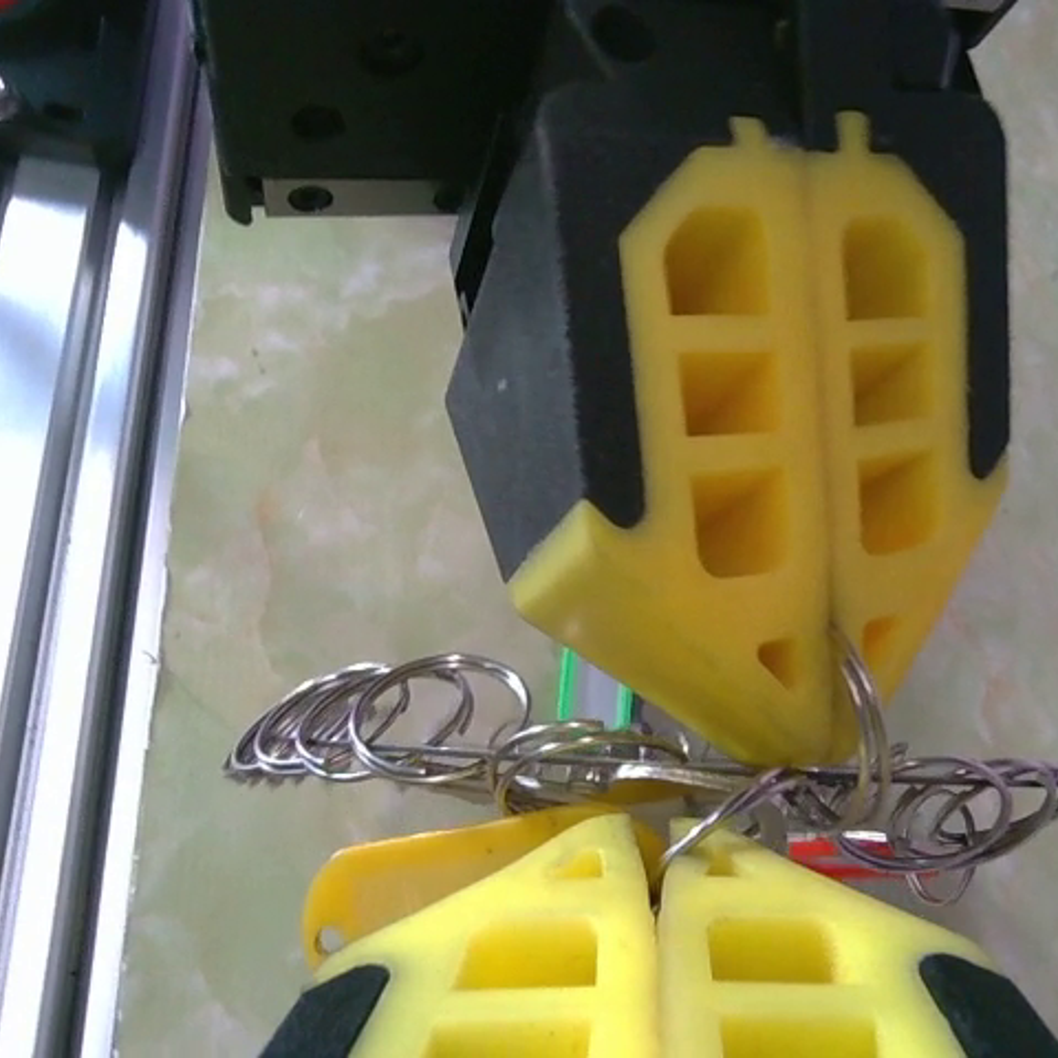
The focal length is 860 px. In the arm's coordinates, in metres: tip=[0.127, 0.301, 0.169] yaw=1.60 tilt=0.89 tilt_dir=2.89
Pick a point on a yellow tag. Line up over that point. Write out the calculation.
Yellow tag: pixel (400, 873)
Spot straight below the gripper: (464, 889)
Error right in the image ≈ -0.026 m
Error up in the image ≈ 0.001 m
Image right, in the arm's axes = (cos(yaw), sin(yaw)) = (cos(1.60), sin(1.60)) = (-0.029, 1.000)
Image up, in the arm's axes = (-sin(yaw), cos(yaw)) = (-1.000, -0.029)
Move = error right × image right + error up × image up = -0.026 × (-0.029, 1.000) + 0.001 × (-1.000, -0.029) = (0.000, -0.026) m
New position = tip + move = (0.127, 0.301) + (0.000, -0.026) = (0.127, 0.275) m
Length of the move = √(0.000² + (-0.026)²) = 0.026 m
Lined up before moving (within 0.02 m)? 0.026 ≥ 0.02, so no
